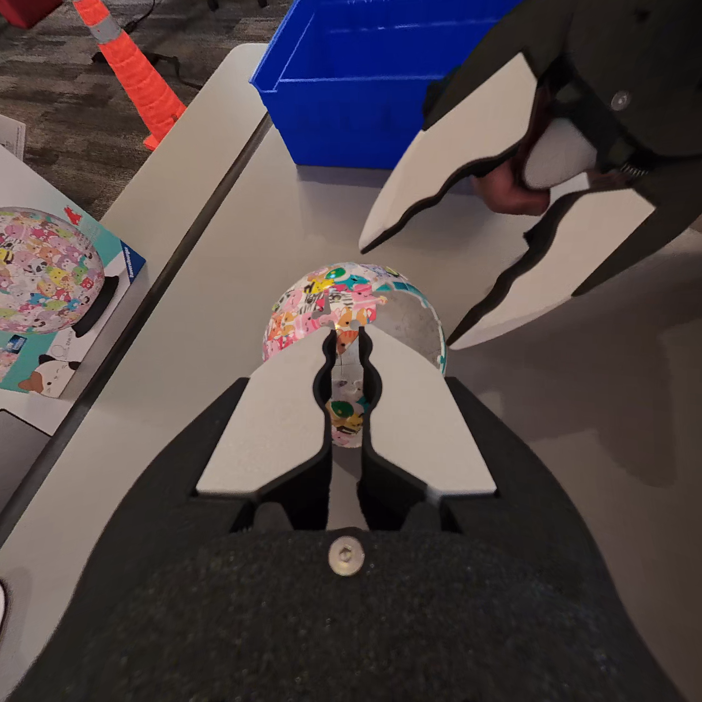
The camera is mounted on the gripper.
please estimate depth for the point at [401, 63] About 41.4 centimetres from the camera.
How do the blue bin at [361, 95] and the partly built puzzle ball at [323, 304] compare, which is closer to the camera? The partly built puzzle ball is closest.
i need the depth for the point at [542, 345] Its depth is about 26.4 centimetres.
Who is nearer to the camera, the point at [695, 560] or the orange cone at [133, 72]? The point at [695, 560] sits closer.
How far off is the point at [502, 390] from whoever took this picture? Maybe 25.6 centimetres.
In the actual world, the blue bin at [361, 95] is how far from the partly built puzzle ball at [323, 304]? I get 26.1 centimetres.
